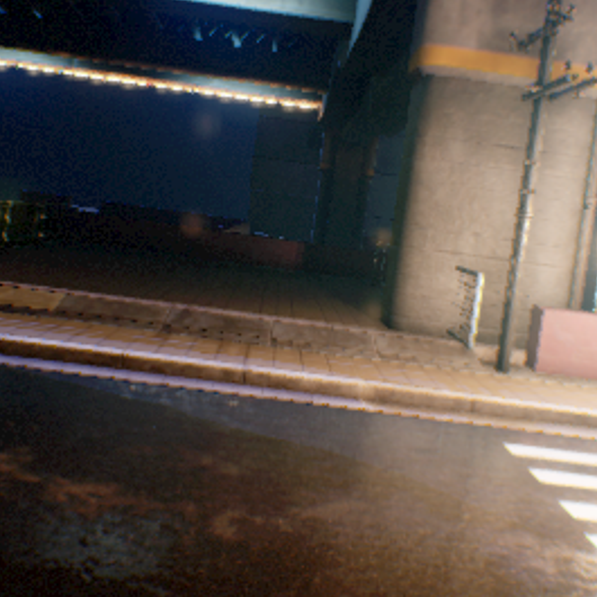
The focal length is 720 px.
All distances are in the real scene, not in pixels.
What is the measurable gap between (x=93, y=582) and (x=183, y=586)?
0.50m

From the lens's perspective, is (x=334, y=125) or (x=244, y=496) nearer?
(x=244, y=496)

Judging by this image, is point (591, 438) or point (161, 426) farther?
point (591, 438)

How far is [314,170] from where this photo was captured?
2113 inches

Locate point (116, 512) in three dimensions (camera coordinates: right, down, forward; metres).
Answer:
(-1.24, 1.42, 5.05)

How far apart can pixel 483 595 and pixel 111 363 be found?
551cm

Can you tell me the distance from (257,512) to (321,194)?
1511 inches

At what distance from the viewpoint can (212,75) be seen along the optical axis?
1304 inches

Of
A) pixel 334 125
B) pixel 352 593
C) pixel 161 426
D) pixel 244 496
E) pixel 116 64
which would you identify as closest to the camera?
pixel 352 593

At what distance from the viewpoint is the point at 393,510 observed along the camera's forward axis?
5.74 meters

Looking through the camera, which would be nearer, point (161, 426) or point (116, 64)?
point (161, 426)

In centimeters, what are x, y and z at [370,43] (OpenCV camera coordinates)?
(204, -728, 1987)

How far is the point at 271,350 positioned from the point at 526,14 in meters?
7.18

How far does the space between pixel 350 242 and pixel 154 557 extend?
38860 millimetres

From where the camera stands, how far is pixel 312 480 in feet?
20.1

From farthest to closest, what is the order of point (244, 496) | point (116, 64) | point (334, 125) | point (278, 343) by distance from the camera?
point (334, 125) > point (116, 64) > point (278, 343) > point (244, 496)

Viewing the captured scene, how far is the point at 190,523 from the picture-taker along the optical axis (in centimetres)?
503

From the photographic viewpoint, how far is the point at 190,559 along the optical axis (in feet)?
14.9

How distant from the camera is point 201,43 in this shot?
104 ft

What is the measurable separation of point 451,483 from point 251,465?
70.0 inches

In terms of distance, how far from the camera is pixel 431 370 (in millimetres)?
10367

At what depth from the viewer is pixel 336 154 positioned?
42412 mm

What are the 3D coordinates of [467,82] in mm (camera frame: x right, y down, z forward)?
(2893, -3737, 12045)
